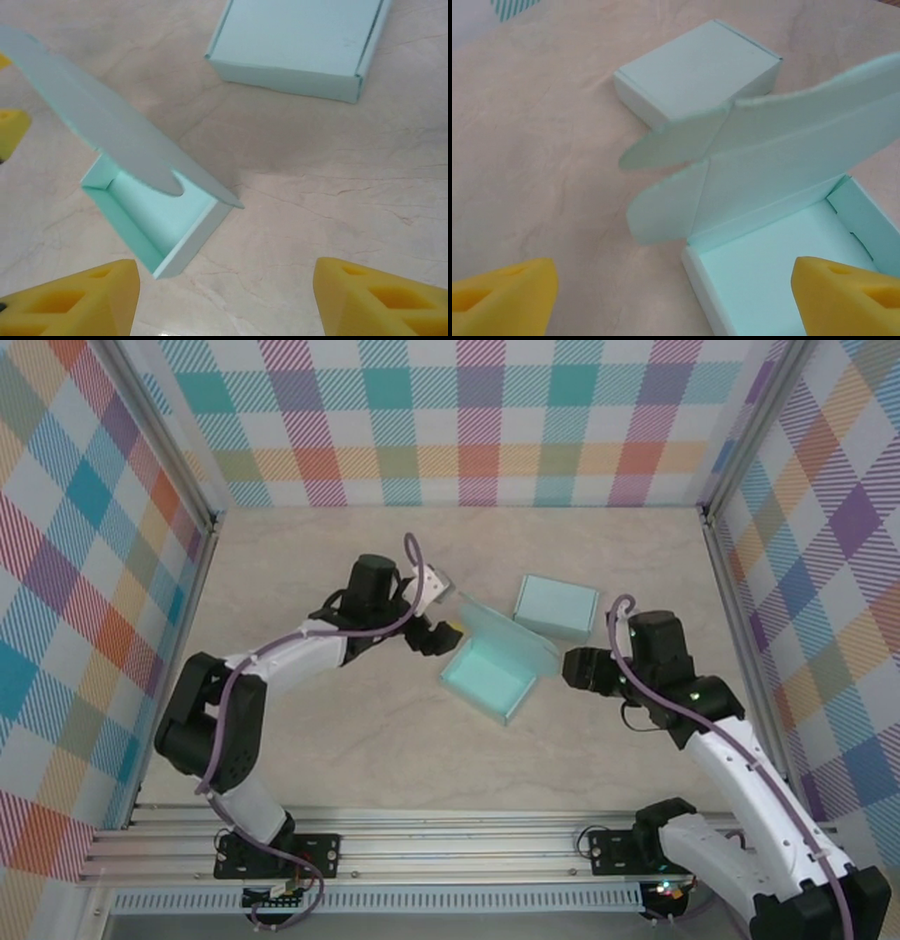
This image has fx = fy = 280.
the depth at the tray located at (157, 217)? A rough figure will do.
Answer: 31 cm
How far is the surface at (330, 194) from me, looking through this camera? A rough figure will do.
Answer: 25 cm
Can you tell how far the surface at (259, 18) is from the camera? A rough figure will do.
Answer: 27 cm
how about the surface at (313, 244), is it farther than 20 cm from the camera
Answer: yep
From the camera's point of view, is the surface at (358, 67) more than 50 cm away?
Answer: nope
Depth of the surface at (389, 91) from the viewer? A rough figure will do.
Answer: 25 cm
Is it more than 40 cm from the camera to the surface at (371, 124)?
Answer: nope
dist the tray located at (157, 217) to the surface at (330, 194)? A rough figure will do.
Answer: 18 cm
